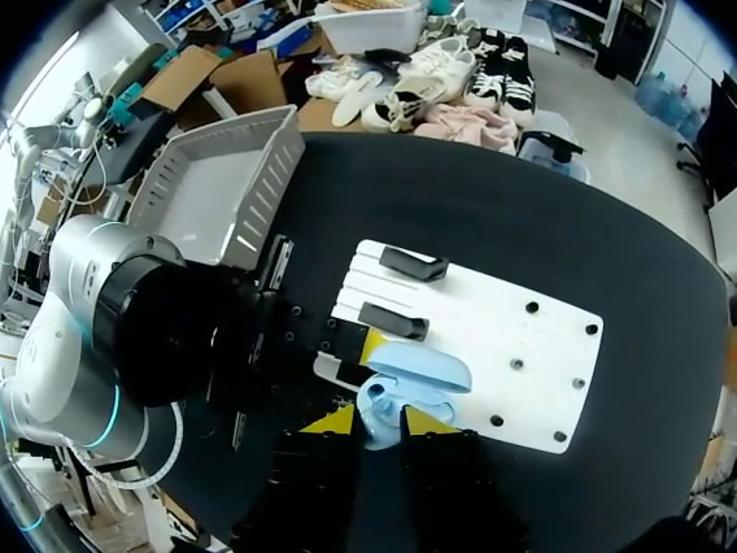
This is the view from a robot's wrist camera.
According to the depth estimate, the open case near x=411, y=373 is 11 centimetres from the camera.
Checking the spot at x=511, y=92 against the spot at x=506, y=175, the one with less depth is the spot at x=506, y=175.
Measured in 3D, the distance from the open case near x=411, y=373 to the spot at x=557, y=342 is 22 centimetres.
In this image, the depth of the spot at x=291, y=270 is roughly 33 centimetres.
